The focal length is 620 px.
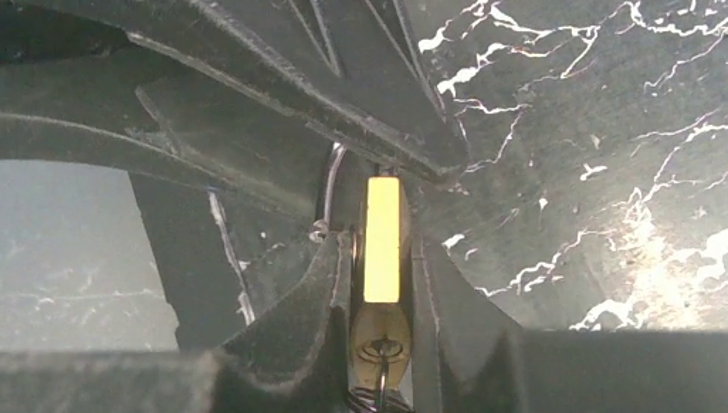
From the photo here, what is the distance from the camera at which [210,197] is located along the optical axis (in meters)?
0.430

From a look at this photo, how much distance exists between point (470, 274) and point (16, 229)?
0.340 m

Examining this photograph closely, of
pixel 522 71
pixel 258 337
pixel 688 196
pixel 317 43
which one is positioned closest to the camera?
pixel 258 337

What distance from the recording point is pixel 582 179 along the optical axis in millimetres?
363

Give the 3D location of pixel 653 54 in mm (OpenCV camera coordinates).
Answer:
(178, -93, 363)

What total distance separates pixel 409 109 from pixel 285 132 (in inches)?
1.71

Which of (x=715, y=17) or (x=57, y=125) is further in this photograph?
(x=715, y=17)

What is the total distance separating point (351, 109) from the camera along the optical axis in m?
0.130

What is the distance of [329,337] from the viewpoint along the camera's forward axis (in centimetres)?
9.0

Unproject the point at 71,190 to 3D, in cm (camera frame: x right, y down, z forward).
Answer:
(-21.6, -1.2, 46.5)

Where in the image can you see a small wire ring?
[378,408]

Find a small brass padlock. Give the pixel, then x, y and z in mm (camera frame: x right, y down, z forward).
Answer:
(381, 230), at (4, 5, 123)

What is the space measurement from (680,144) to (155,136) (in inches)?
12.18

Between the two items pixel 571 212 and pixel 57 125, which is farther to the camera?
pixel 571 212

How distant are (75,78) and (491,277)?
0.272 metres

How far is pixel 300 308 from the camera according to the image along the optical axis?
9.9 cm

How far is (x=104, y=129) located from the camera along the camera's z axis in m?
0.149

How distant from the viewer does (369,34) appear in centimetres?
14.4

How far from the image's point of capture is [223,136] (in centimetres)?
15.9
